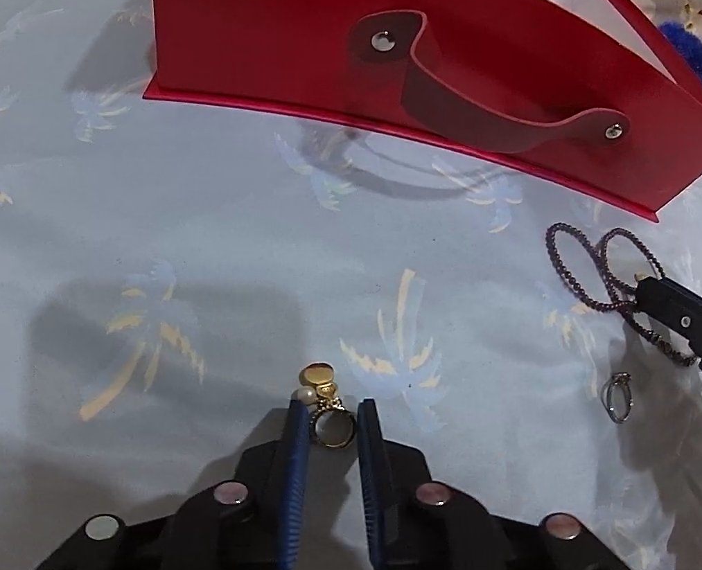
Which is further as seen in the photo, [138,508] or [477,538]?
[138,508]

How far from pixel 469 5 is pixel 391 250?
0.10m

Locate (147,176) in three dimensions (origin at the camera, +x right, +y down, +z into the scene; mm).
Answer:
(-78, -43, 149)

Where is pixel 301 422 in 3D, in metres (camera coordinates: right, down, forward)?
(-0.013, 0.035, 0.105)

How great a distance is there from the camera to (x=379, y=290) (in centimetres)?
15.3

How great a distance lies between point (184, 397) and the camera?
0.12 metres

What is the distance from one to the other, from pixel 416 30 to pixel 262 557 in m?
0.17

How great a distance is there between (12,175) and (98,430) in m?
0.11

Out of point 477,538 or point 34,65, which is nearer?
point 477,538

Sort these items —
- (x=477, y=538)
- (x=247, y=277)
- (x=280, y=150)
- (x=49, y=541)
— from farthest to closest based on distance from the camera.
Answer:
(x=280, y=150)
(x=247, y=277)
(x=49, y=541)
(x=477, y=538)

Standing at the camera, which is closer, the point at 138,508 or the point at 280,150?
the point at 138,508

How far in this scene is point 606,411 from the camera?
16.0 centimetres

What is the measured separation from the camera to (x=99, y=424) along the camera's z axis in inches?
4.18

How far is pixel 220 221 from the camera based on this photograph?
148mm

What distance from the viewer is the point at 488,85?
0.554 ft

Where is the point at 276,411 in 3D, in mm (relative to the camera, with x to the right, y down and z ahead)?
(-23, 38, 124)

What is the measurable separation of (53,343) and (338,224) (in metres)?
0.11

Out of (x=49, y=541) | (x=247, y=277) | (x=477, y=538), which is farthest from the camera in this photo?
(x=247, y=277)

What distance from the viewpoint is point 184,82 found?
167mm

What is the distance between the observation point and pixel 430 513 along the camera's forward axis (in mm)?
70

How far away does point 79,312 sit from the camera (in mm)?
119

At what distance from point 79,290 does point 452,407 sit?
13.4cm

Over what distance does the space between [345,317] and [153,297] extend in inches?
2.56
